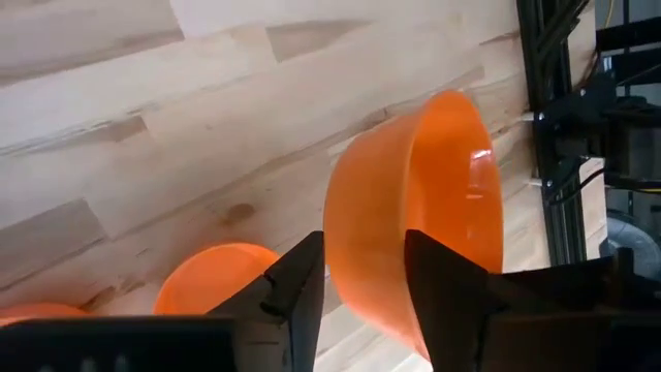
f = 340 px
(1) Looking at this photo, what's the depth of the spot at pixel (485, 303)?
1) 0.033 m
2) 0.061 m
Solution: 2)
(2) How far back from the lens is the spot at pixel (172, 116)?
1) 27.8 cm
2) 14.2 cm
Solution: 1)
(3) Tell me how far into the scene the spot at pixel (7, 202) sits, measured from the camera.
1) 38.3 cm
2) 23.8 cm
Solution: 2)
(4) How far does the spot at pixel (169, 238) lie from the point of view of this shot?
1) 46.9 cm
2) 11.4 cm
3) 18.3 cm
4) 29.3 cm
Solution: 4)
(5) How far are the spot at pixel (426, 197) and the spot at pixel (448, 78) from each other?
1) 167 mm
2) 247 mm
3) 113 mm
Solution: 2)
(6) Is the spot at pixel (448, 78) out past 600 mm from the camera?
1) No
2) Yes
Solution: 1)
